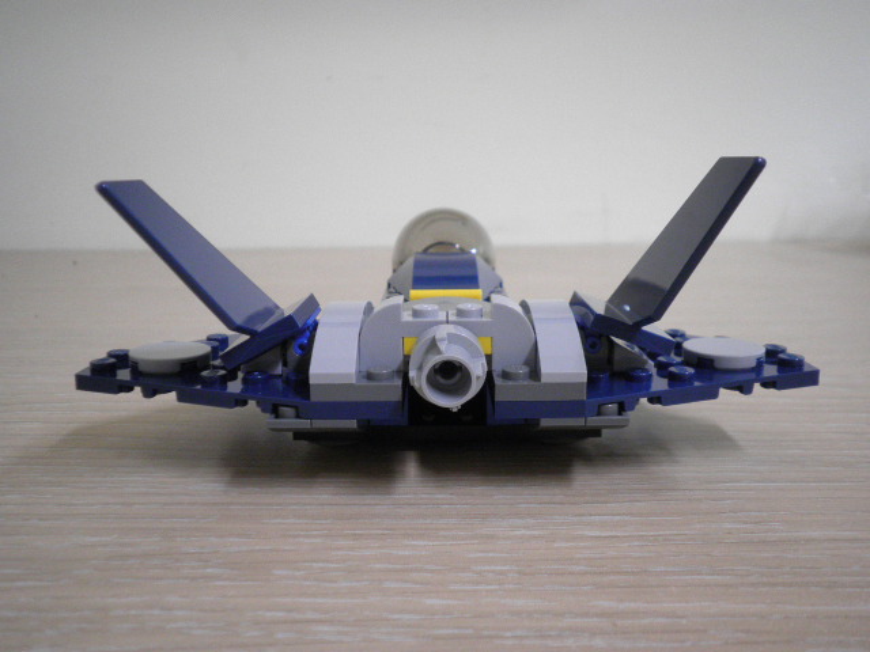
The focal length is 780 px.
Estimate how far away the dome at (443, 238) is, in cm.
24.5
